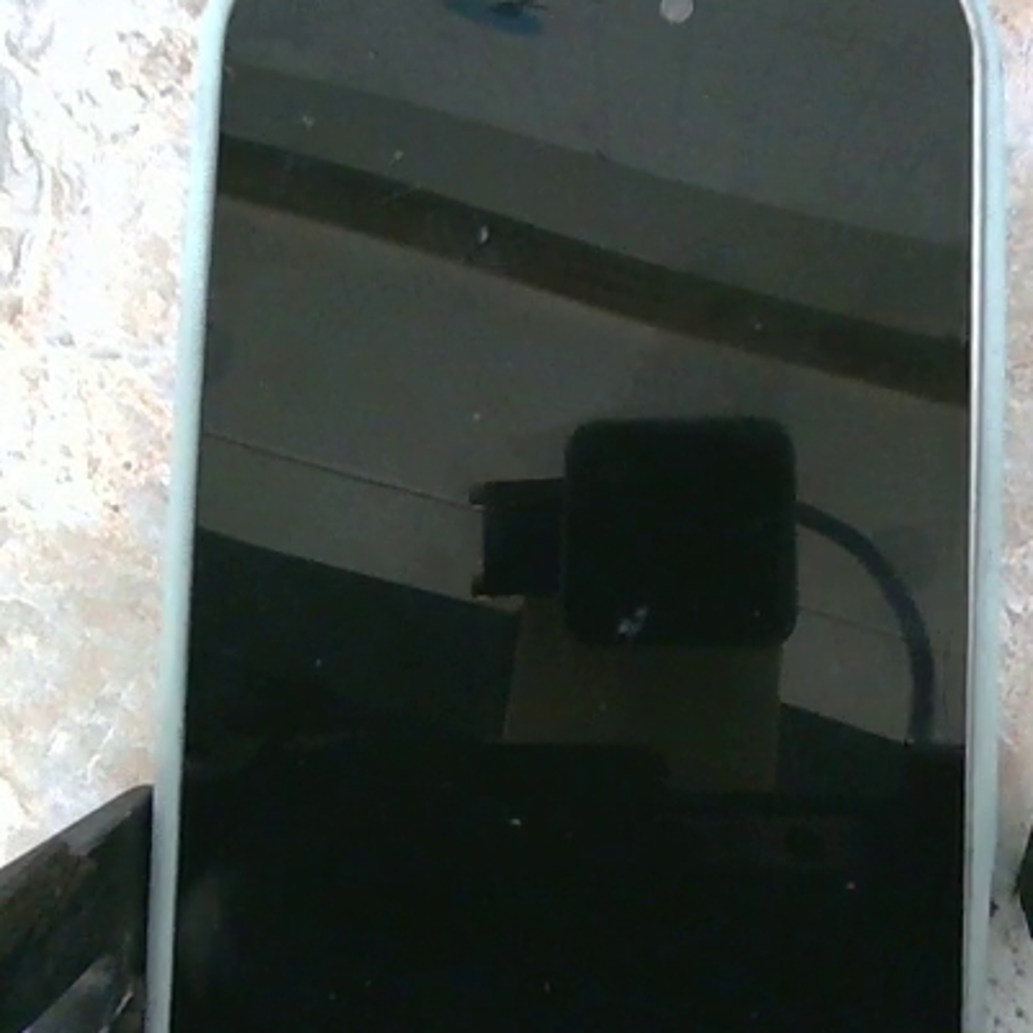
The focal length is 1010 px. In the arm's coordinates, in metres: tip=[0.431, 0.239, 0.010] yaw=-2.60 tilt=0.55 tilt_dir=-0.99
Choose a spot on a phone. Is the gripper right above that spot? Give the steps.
Phone: pixel (575, 501)
Where the gripper would land: (606, 841)
Offset right in the picture ≈ -0.002 m
Offset up in the picture ≈ 0.032 m
Picture right, in the arm's axes = (cos(yaw), sin(yaw)) = (cos(-2.60), sin(-2.60)) = (-0.857, -0.516)
Picture up, in the arm's axes = (-sin(yaw), cos(yaw)) = (0.516, -0.857)
Move = offset right * picture right + offset up * picture up = -0.002 * (-0.857, -0.516) + 0.032 * (0.516, -0.857) = (0.018, -0.026) m
Target = tip + move = (0.431, 0.239) + (0.018, -0.026) = (0.449, 0.213) m
Length of the move = sqrt(0.018^2 + (-0.026)^2) = 0.032 m
Lined up (within 0.02 m)? 0.032 >= 0.02, so no
